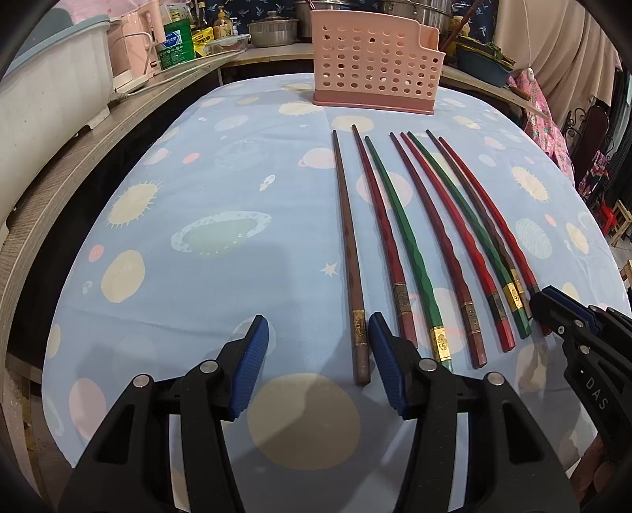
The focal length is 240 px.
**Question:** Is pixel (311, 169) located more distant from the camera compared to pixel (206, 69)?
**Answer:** No.

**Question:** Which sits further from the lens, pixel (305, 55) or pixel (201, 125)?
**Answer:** Pixel (305, 55).

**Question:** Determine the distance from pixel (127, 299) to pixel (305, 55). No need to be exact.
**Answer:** 65 cm.

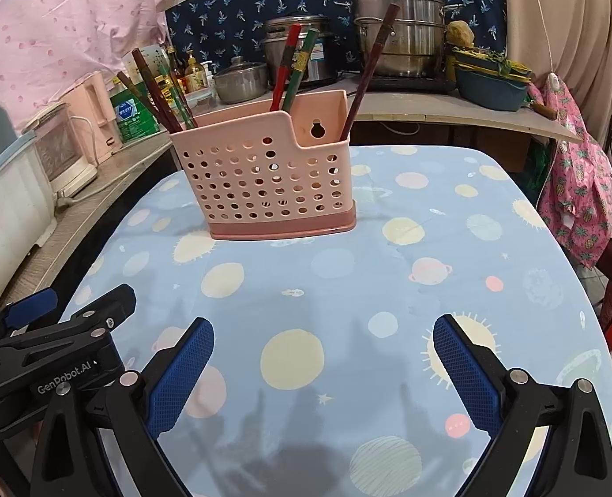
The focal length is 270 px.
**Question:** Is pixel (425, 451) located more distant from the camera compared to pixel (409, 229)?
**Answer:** No.

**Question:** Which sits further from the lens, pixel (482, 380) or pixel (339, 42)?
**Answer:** Pixel (339, 42).

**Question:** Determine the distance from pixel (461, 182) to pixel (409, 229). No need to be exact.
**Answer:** 14 cm.

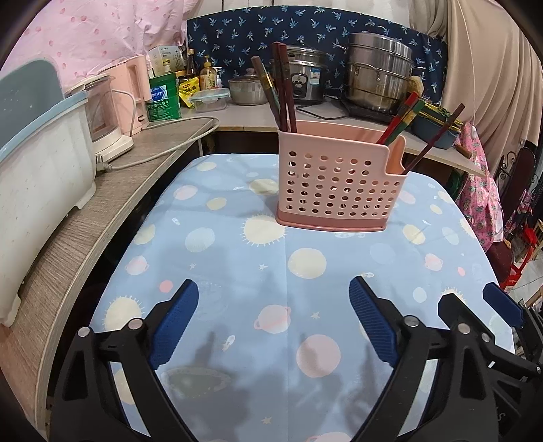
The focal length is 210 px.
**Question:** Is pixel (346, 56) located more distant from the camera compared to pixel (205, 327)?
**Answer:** Yes.

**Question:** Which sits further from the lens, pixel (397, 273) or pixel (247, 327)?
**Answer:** Pixel (397, 273).

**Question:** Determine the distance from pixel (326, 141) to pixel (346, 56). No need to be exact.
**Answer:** 72 cm.

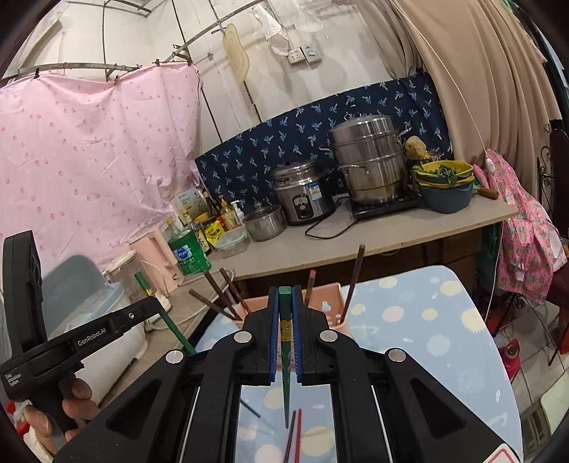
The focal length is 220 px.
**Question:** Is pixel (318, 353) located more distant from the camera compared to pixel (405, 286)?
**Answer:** No.

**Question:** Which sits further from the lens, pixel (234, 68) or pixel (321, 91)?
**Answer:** Pixel (321, 91).

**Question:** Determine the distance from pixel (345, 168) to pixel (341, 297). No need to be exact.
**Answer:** 57 cm.

